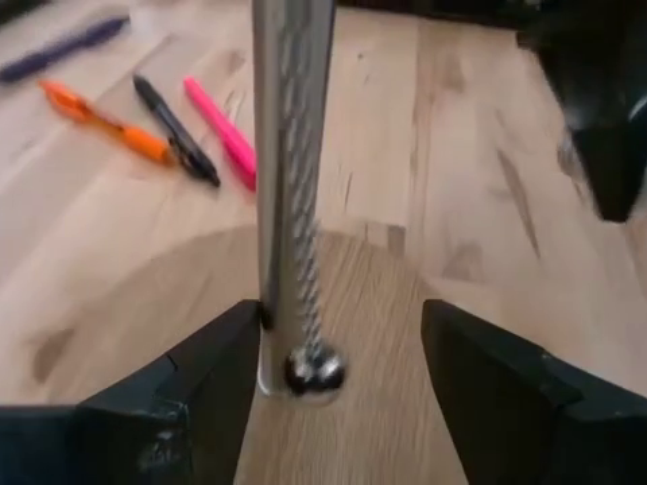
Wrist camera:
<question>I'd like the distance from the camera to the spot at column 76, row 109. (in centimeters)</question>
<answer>29.3 centimeters</answer>
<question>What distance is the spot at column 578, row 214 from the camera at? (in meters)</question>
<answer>0.268 meters</answer>
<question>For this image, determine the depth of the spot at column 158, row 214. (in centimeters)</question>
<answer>23.7 centimeters</answer>
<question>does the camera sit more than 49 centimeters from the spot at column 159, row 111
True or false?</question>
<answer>false</answer>
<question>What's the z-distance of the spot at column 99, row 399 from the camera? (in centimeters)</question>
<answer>5.9 centimeters</answer>
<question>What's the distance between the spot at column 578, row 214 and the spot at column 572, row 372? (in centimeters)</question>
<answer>23.2 centimeters</answer>
